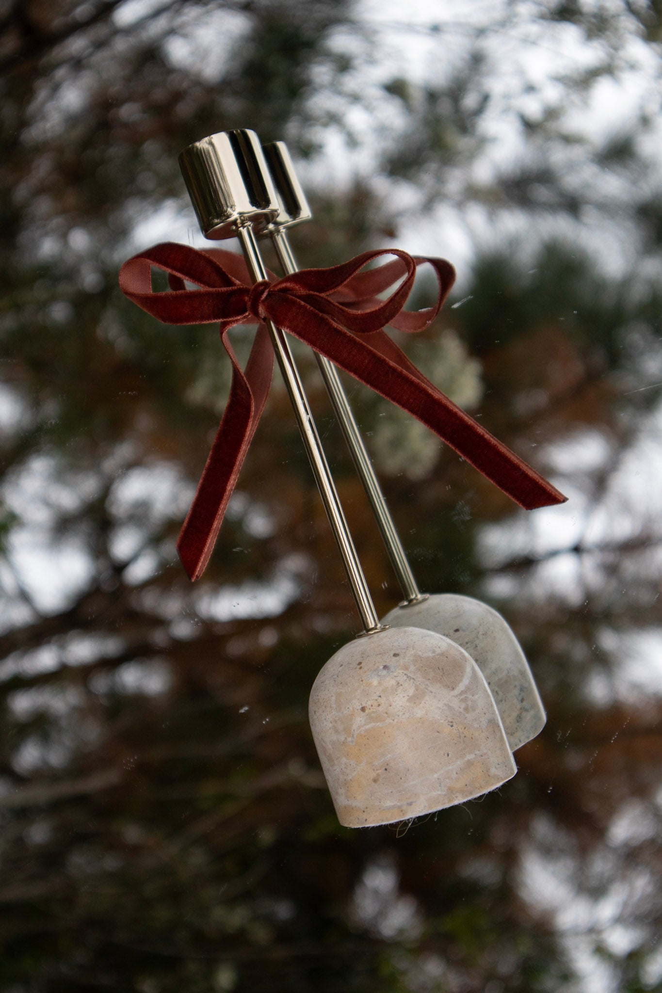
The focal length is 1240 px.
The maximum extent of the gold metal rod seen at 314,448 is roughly 13.4 cm.
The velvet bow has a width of 15.6 cm.
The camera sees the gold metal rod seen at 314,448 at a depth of 38.8 cm.
